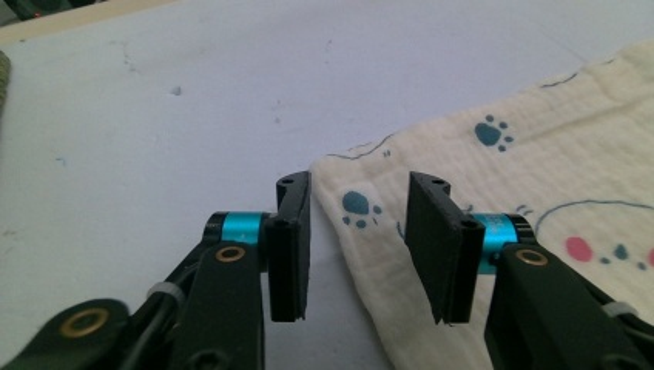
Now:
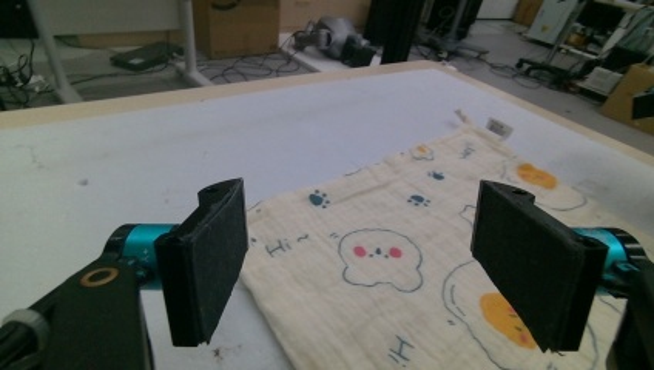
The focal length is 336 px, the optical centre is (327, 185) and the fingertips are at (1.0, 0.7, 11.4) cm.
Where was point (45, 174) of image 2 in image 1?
[136, 81]
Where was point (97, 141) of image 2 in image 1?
[194, 32]
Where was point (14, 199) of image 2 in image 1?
[105, 114]
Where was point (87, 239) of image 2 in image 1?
[179, 175]
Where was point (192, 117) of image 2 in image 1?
out of view
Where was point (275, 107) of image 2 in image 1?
out of view
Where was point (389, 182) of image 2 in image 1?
[635, 101]
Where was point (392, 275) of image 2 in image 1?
out of view
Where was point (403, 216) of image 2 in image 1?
out of view
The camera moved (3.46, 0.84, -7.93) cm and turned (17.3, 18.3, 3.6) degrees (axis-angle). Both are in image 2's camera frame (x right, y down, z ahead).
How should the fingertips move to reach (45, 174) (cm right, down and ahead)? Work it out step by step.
In image 1: (136, 81)
Lens distortion: small
Corrected for the turn = (136, 81) rotated by (-17.3, -18.3, -3.6) degrees = (-34, 191)
Parallax in x = -34 - 45 = -79 px
Pixels from centre = -34 - 327 = -361 px
Depth = (focal length * move right - pixels from centre * move ahead) / parallax = (336 * 3.46 - (-361) * (-7.93)) / (-79) = (1162.56 - 2862.73) / (-79) = -1700.17 / (-79) = 21.5 cm
Right of the camera: about -18.3 cm
Down from the camera: about -0.7 cm
From the fingertips = (right, down, depth) - fingertips = (-18.3, -0.7, 21.5) - (1.0, 0.7, 11.4) = (-19.3, -1.4, 10.1) cm
If I closed now, would that point be between the fingertips? no
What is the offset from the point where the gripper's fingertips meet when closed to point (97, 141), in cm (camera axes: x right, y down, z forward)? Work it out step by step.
In image 1: (194, 32)
Lens distortion: small
Corrected for the turn = (194, 32) rotated by (-17.3, -18.3, -3.6) degrees = (59, 138)
Parallax in x = 59 - 97 = -38 px
Pixels from centre = 59 - 327 = -268 px
Depth = (focal length * move right - pixels from centre * move ahead) / parallax = (336 * 3.46 - (-268) * (-7.93)) / (-38) = (1162.56 - 2125.24) / (-38) = -962.68 / (-38) = 25.3 cm
Right of the camera: about -17.5 cm
Down from the camera: about -3.4 cm
From the fingertips = (right, down, depth) - fingertips = (-17.5, -3.4, 25.3) - (1.0, 0.7, 11.4) = (-18.5, -4.1, 13.9) cm
If I closed now, would that point be between the fingertips? no
